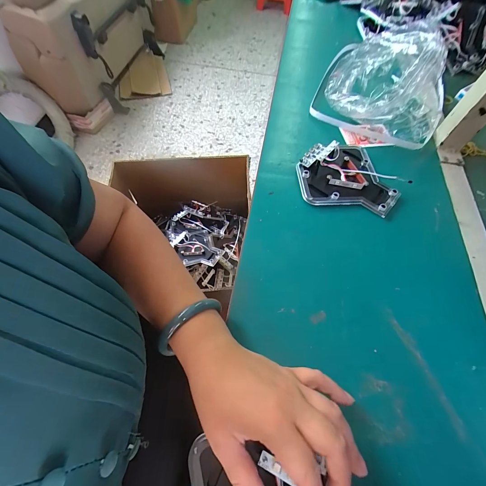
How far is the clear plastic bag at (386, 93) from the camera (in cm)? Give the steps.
Edges: (309, 105), (443, 105)
Physical size ≈ 22.4 cm
Size in pixels = 443 − 309 = 134 px
Focal length ≈ 250 px
Depth = focal length × physical size / size in pixels = 250 × 22.4 / 134 = 41.8 cm
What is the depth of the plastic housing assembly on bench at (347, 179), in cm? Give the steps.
Edges: (297, 163), (411, 183)
Physical size ≈ 17.7 cm
Size in pixels = √((411 − 297)² + (183 − 163)²) = 116 px
Depth = focal length × physical size / size in pixels = 250 × 17.7 / 116 = 38.1 cm
